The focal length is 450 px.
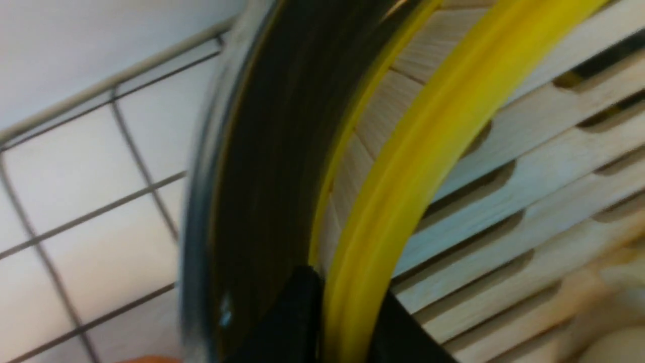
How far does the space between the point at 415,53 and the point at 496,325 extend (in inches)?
2.92

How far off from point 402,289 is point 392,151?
0.05m

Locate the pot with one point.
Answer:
(272,152)

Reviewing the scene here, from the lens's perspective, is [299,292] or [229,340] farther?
[229,340]

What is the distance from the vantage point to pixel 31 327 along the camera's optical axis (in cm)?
16.0

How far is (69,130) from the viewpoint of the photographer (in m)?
0.16

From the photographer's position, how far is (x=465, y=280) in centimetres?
11.3

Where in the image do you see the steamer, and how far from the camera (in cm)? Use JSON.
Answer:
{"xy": [428, 152], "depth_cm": 6.9}

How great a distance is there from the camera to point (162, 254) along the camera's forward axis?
0.17 meters

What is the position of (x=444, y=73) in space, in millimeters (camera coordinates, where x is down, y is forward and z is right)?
(-17, 69, 18)

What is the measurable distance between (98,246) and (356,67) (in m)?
0.11

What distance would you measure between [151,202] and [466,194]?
0.12 metres

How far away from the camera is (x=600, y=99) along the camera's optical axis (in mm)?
99

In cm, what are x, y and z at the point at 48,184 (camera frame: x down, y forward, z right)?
(-0.1, 16.2, -9.7)

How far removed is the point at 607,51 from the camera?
0.10 metres

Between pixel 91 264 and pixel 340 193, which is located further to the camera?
pixel 91 264

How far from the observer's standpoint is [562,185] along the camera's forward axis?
0.350 ft

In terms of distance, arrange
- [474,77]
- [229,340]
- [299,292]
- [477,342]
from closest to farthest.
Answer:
[474,77]
[299,292]
[477,342]
[229,340]

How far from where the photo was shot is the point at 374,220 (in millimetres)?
74
